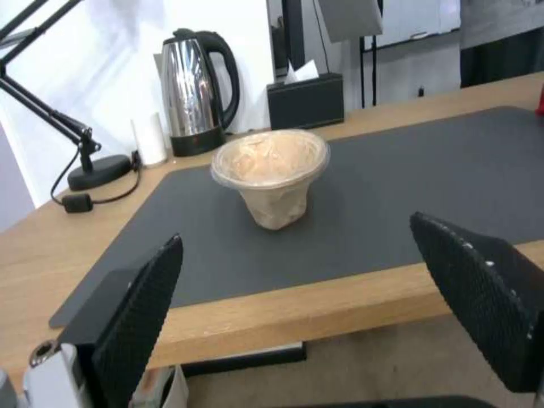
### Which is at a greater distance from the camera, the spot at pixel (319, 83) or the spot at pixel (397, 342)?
The spot at pixel (397, 342)

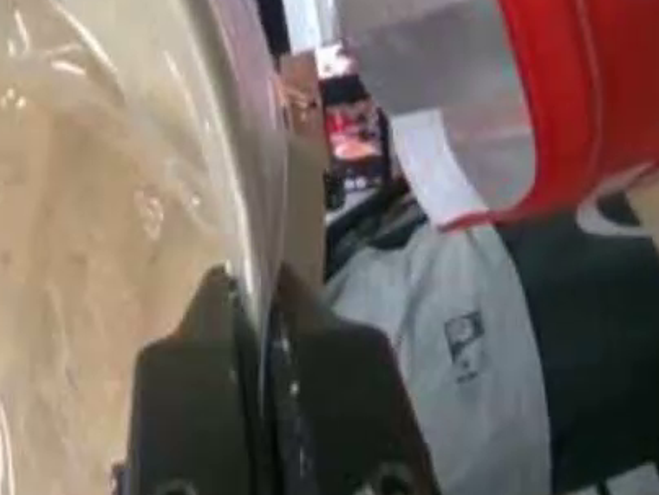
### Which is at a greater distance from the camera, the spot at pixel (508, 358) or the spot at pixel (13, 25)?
The spot at pixel (508, 358)

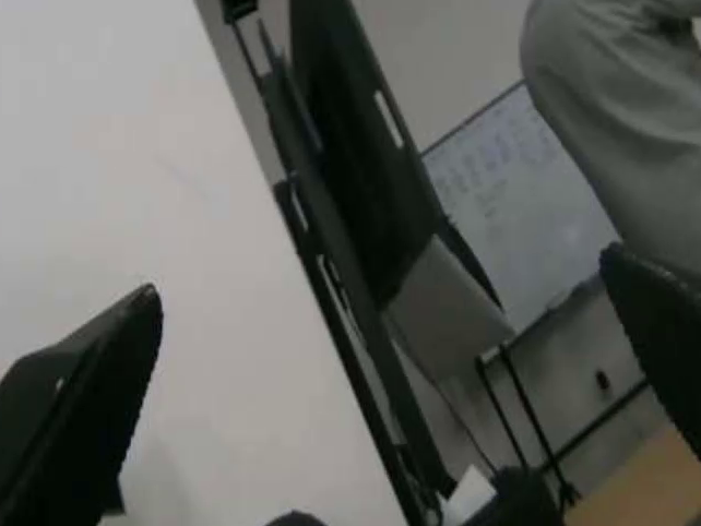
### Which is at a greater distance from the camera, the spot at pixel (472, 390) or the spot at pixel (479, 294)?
The spot at pixel (472, 390)

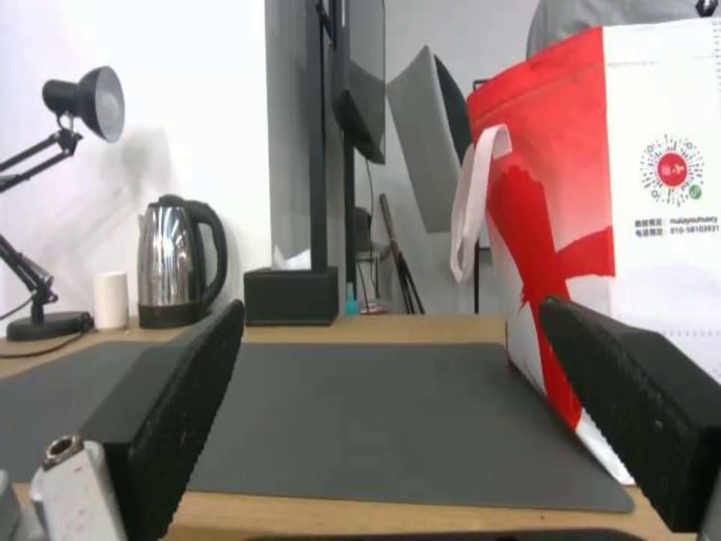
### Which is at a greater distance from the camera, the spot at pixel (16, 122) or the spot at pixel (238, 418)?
The spot at pixel (16, 122)

